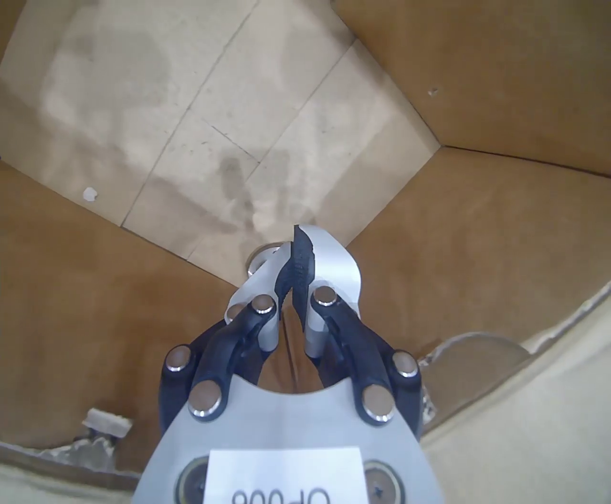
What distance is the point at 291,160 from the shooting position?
180 millimetres

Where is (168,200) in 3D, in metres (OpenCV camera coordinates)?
(-0.098, -0.035, 0.180)

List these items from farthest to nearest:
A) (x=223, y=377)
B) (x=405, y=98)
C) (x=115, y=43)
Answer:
(x=405, y=98), (x=115, y=43), (x=223, y=377)

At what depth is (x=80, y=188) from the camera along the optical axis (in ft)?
0.542

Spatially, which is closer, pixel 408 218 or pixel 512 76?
pixel 512 76

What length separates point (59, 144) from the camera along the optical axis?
14.9 cm

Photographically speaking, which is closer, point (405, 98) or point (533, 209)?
point (533, 209)

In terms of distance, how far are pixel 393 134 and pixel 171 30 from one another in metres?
0.170

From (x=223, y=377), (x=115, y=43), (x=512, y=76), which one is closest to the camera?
(x=223, y=377)

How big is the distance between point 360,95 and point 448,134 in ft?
0.263

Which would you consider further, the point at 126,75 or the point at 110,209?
the point at 110,209

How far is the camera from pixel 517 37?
0.269 ft

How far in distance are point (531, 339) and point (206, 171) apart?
21.2cm

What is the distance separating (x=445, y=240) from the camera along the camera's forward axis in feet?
0.484

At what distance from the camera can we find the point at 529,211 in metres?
0.112

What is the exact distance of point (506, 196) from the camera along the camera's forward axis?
0.126 metres

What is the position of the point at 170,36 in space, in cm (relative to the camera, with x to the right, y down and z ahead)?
(-7.5, -12.8, 13.2)

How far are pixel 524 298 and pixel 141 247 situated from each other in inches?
9.80

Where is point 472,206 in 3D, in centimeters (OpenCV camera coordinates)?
(11.7, -2.5, 14.2)

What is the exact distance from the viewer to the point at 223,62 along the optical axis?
14.3cm

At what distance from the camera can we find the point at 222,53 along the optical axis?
0.141m

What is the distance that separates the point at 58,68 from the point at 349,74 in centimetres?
18.8

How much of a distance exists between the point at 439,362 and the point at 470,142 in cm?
15.9
